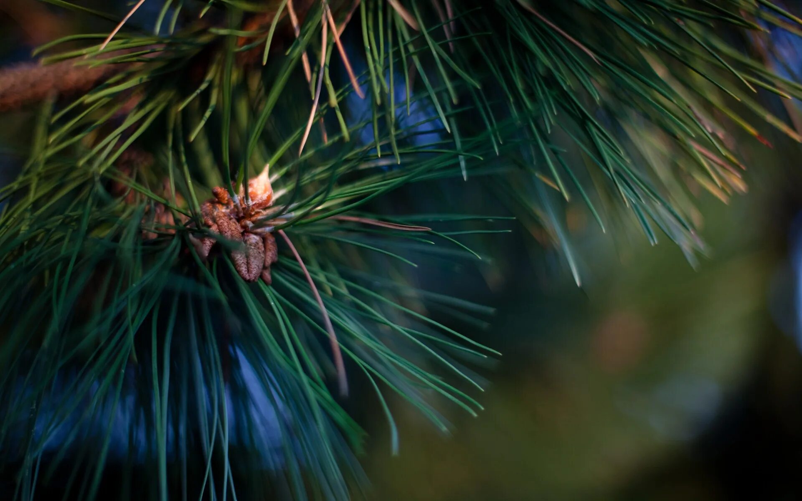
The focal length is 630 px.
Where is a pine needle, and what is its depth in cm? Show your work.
Location: (326, 320)
Edge pixels: (281, 231), (346, 394)
Span in pixels = √((346 − 281)² + (394 − 231)²) = 175 px
Physical span ≈ 7.5 cm
Distance from the camera = focal length × physical span / span in pixels = 630 × 7.5 / 175 = 27.0 cm
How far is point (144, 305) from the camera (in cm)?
30.4
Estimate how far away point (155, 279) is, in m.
0.31
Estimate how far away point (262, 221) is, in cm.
33.0
